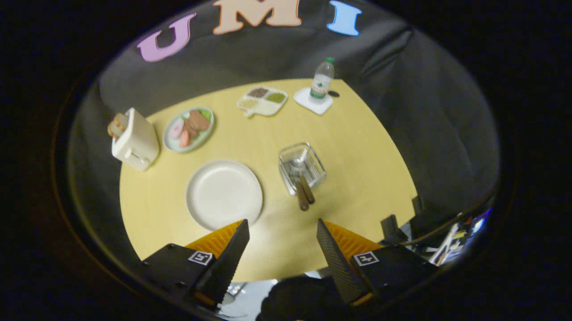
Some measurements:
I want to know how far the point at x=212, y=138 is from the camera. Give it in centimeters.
approx. 41.4 cm
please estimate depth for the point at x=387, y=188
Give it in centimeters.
approx. 39.0 cm
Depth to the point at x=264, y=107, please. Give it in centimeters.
approx. 46.9 cm
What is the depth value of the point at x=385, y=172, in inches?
approx. 16.3 in
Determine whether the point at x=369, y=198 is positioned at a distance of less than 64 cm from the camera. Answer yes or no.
yes
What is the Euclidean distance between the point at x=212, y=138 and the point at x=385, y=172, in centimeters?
approx. 58.1 cm
